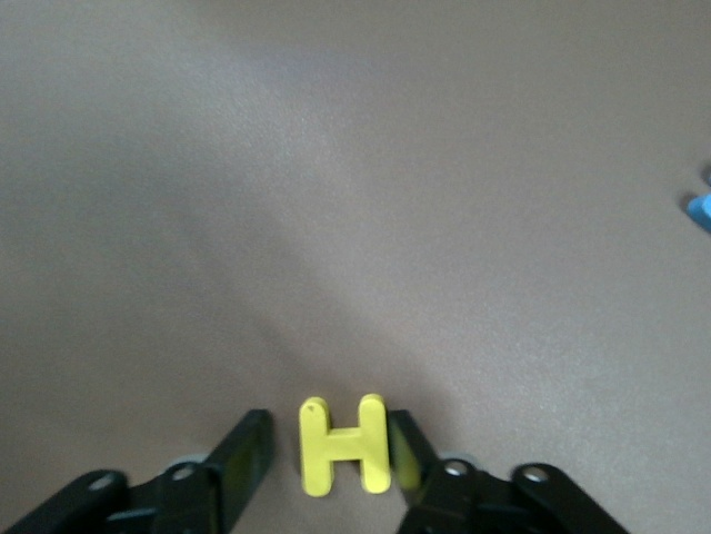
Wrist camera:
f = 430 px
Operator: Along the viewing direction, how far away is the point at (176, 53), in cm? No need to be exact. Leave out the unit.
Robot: 17
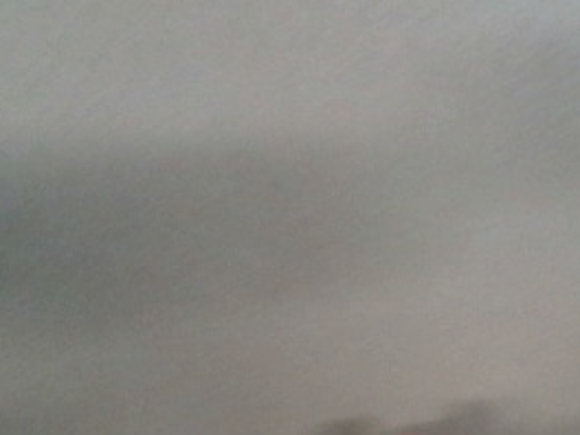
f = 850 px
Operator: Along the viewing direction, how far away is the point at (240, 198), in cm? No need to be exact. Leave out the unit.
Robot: 17
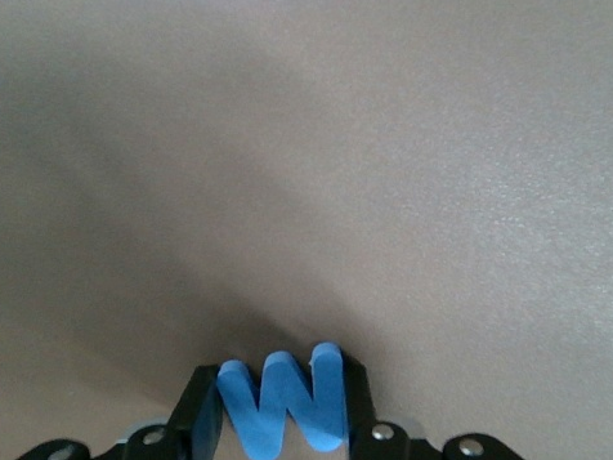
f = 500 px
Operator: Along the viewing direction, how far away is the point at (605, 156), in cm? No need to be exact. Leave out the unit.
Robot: 14
